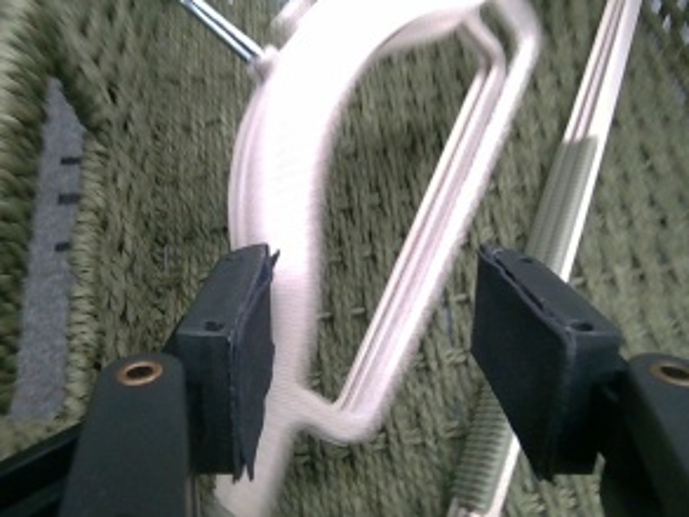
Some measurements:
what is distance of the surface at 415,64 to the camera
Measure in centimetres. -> 24.8 centimetres.
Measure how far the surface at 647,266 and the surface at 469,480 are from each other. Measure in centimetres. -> 11.6 centimetres.
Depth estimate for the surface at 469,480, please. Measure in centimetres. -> 17.7 centimetres.
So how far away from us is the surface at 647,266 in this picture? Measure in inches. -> 8.4 inches.
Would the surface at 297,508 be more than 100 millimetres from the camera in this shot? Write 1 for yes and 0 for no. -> 1
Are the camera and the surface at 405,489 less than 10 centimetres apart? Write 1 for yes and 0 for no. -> 0
